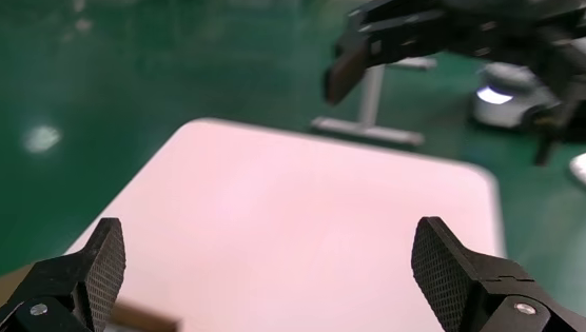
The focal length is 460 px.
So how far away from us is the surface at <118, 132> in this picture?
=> 2.20 m.
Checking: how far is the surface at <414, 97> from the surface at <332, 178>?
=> 1.78 m.
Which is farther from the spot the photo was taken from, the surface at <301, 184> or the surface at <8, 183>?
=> The surface at <8, 183>.
